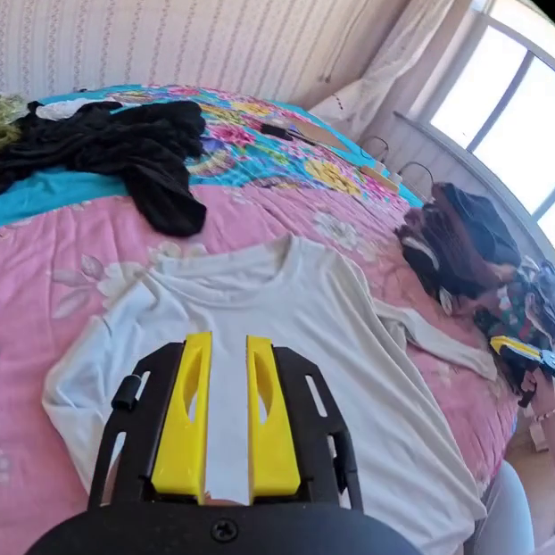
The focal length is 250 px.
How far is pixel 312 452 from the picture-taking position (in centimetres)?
6.2

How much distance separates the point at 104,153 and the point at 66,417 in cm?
50.2

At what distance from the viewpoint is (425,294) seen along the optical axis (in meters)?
0.581

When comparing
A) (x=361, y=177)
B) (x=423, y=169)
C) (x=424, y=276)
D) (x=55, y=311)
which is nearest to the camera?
(x=55, y=311)

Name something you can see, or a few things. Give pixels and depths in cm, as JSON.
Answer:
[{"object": "pink flowered bed", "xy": [27, 271], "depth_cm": 22.1}]

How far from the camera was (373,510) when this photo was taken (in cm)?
20.8

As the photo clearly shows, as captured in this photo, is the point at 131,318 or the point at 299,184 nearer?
the point at 131,318

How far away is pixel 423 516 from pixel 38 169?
0.929 meters

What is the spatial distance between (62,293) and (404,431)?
1.638 ft

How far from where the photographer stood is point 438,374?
41.4cm

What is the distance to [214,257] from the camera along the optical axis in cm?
35.8

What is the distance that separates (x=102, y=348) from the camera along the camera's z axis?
0.204 metres

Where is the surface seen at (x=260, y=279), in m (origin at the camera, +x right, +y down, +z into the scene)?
(-0.025, 0.003, 0.369)

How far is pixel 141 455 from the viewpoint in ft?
0.165

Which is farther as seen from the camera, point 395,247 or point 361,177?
point 361,177

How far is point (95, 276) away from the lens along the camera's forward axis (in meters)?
0.258

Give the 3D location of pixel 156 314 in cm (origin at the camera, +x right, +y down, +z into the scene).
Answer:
(-13.9, 3.9, 26.5)

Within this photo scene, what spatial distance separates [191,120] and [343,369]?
633mm
